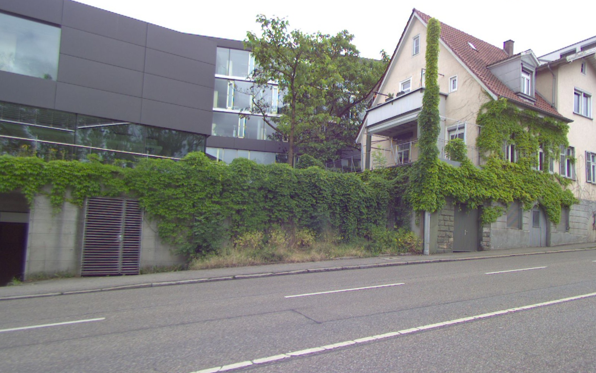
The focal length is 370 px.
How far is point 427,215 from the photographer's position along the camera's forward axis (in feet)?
49.7

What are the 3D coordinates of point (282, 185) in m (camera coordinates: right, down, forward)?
(-0.55, -0.02, 13.44)

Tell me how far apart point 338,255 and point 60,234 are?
834 cm

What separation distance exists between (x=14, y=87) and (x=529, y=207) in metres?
23.6

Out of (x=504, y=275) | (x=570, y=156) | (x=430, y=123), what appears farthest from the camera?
(x=570, y=156)

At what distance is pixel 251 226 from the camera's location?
1289cm

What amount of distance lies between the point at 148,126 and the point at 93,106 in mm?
2164

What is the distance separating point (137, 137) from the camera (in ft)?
59.9

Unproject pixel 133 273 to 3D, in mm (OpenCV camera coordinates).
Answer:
(-4309, 2194, 10008)

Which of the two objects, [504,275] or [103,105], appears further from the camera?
[103,105]

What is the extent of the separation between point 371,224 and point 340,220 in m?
1.46

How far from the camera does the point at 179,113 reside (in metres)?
17.1

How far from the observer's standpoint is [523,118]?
18935 millimetres

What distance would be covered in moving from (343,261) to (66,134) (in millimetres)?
11884

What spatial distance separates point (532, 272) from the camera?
942 cm

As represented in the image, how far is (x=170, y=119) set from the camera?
1696 cm

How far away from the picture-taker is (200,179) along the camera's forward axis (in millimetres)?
12137

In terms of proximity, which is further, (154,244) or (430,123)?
(430,123)

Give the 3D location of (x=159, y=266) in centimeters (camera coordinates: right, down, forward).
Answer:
(-425, 239, 1174)

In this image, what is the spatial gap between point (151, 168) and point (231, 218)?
115 inches

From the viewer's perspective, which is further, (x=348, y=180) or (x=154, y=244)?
(x=348, y=180)

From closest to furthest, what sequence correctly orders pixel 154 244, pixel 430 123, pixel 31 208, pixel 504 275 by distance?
pixel 504 275 < pixel 31 208 < pixel 154 244 < pixel 430 123

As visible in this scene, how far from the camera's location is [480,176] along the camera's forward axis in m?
16.6
